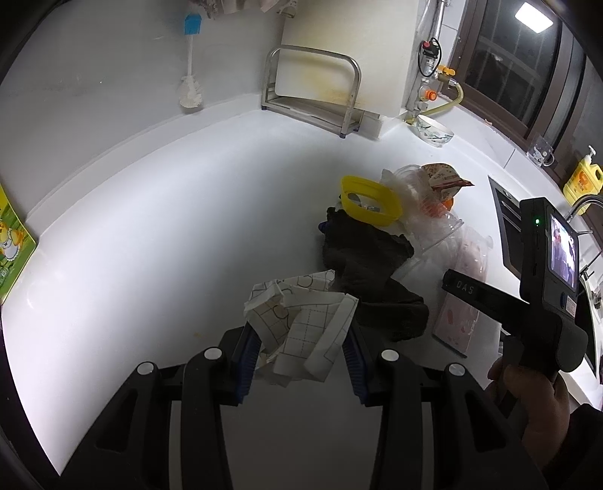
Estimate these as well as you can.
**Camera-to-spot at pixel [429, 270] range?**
About 23.9 cm.

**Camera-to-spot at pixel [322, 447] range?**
About 12.2 cm.

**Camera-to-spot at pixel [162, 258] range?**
About 19.6 cm.

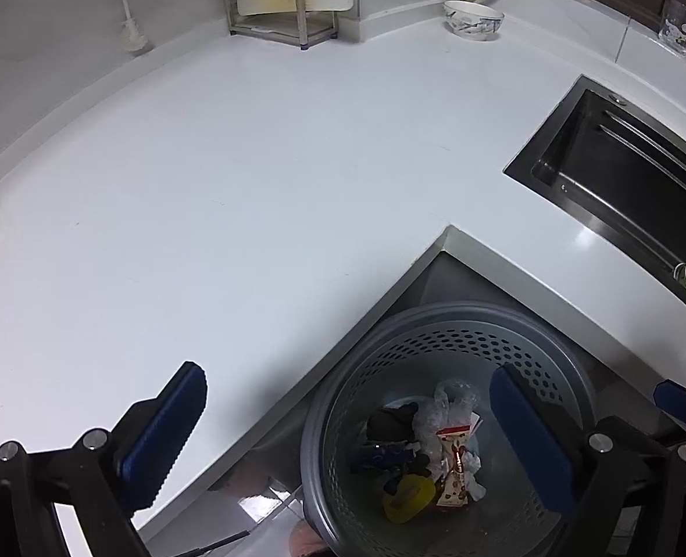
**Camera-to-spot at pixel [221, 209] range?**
About 29.1 cm.

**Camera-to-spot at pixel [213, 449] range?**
About 18.7 cm.

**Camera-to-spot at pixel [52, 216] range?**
About 30.3 cm.

